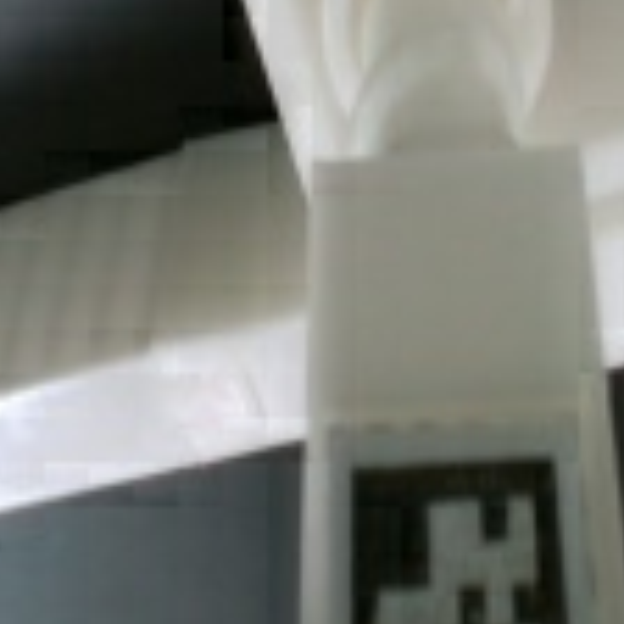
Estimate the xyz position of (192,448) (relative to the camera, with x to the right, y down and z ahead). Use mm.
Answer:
(-23, 15, 177)

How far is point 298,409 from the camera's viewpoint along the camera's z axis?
0.553 ft

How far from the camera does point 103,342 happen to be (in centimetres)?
17.2

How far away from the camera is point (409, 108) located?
0.093 metres

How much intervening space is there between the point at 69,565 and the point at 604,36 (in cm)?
18.4

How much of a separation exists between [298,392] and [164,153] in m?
0.043

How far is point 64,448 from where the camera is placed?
0.182 m

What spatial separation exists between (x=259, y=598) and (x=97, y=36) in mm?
120

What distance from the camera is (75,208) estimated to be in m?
0.190

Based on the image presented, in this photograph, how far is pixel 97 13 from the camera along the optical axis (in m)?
0.172

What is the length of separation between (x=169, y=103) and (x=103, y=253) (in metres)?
0.022

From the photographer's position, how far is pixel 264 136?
0.580 ft

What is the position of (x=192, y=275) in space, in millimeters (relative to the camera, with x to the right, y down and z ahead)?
(-22, -4, 170)

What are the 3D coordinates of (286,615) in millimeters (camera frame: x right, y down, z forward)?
(-7, 51, 265)

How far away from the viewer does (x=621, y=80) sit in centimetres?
13.5

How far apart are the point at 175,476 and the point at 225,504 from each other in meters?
0.014

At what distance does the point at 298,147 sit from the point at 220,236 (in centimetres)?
3.7

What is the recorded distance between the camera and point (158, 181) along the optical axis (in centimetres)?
18.4
